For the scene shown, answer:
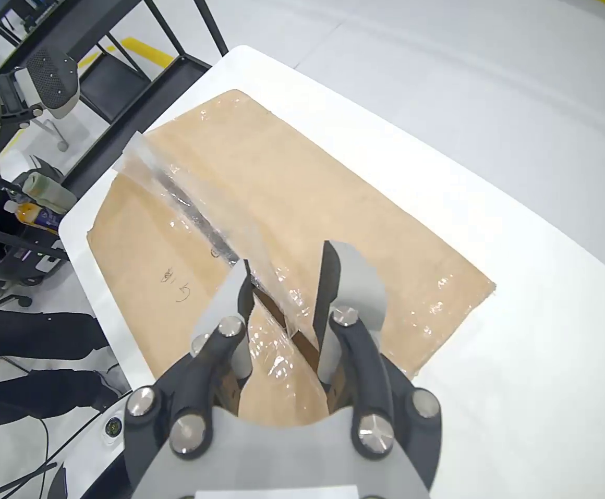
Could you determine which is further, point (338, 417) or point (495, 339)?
point (495, 339)

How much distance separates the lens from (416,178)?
0.37 meters

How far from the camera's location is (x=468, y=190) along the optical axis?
0.35 meters

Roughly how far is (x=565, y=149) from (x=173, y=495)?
144.4cm

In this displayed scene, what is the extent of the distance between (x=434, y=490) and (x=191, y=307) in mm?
321

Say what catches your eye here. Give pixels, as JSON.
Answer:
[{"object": "lid", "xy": [301, 183]}]

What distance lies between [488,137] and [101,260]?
4.314 feet

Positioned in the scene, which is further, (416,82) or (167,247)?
(416,82)

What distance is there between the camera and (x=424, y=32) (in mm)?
1220

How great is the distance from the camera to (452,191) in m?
0.35

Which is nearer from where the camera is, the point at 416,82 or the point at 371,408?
the point at 371,408

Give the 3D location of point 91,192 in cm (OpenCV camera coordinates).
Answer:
(-46.1, -12.2, 52.3)

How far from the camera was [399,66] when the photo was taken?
1195 mm

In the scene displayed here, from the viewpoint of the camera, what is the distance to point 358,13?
1.34 m

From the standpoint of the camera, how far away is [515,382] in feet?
0.88

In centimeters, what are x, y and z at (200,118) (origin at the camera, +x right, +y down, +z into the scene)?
(-12.0, -15.1, 28.7)

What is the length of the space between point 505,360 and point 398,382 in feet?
0.95

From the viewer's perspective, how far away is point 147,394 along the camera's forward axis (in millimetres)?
69
